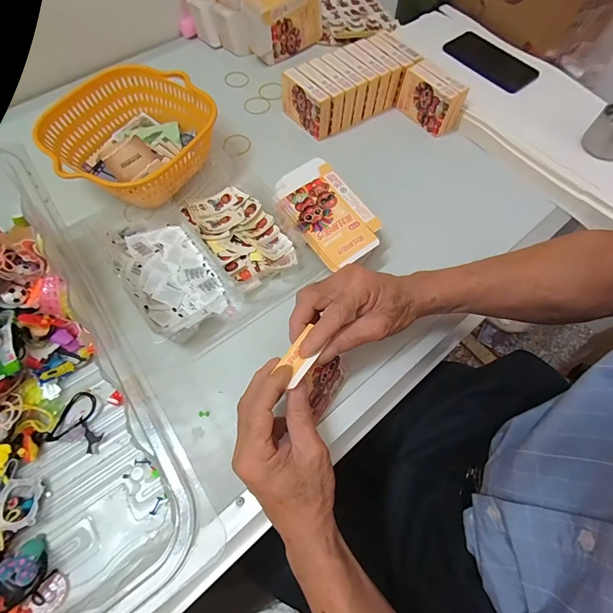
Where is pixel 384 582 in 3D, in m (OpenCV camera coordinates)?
(0.092, 0.323, 0.407)

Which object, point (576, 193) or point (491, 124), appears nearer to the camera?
point (576, 193)

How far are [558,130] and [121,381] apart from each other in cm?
68.7

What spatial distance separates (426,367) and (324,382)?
18.5 centimetres

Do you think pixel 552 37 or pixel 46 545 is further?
pixel 552 37

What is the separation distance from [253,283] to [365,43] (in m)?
0.47

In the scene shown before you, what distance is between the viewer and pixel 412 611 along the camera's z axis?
1.268ft

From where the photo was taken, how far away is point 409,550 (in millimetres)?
425

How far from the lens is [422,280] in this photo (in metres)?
0.36

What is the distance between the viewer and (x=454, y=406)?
462 mm

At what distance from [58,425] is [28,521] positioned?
8.9 cm

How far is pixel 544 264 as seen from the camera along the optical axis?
1.134ft

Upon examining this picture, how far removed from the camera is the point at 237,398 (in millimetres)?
398

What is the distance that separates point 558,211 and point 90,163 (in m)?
0.70

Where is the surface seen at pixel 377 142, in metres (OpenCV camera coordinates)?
(0.121, -0.279, 0.590)

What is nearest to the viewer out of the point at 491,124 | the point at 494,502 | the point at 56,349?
the point at 494,502

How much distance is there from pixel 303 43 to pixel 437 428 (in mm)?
744

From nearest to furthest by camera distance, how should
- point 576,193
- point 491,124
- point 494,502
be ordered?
1. point 494,502
2. point 576,193
3. point 491,124

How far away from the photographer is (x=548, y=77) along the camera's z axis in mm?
607

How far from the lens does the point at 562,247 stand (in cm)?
34.5

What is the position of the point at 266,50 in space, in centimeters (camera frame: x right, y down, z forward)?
(-7.3, -47.5, 64.4)

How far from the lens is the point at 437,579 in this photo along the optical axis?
1.319 ft

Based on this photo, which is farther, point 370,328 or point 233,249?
point 233,249
